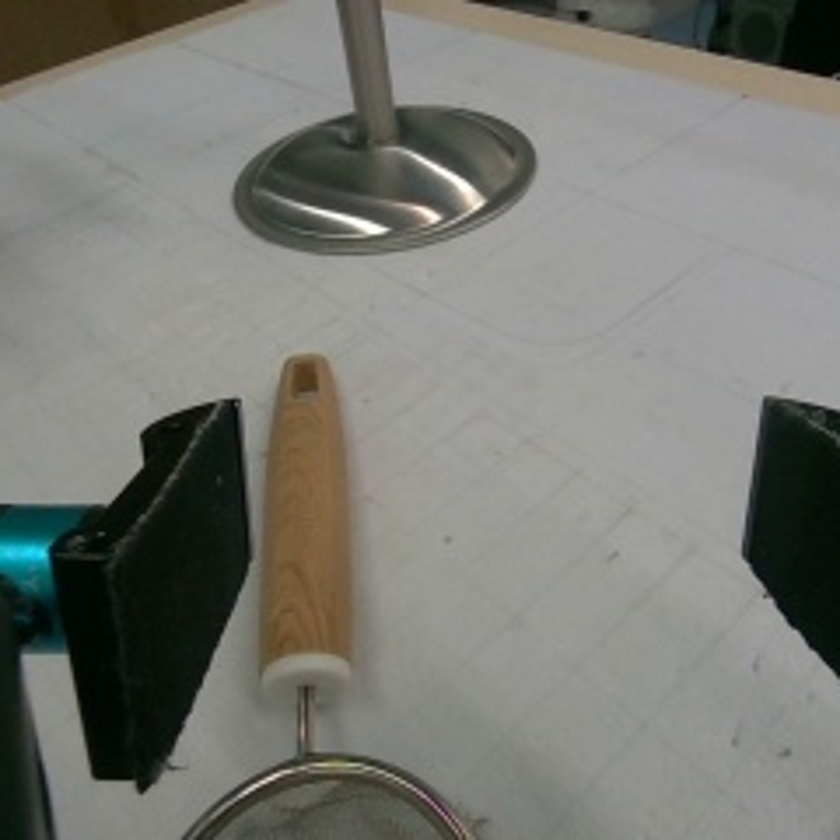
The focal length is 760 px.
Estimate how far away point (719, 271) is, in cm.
28.8
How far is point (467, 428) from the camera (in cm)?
24.3
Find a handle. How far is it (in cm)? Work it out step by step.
Pixel: (309, 582)
Edge pixels: (267, 525), (348, 525)
Size in pixels = 348 - 267 = 81 px
Real size: about 2.1 cm
Depth = focal length * real size / size in pixels = 760 * 2.1 / 81 = 19.7 cm
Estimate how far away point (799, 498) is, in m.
0.089
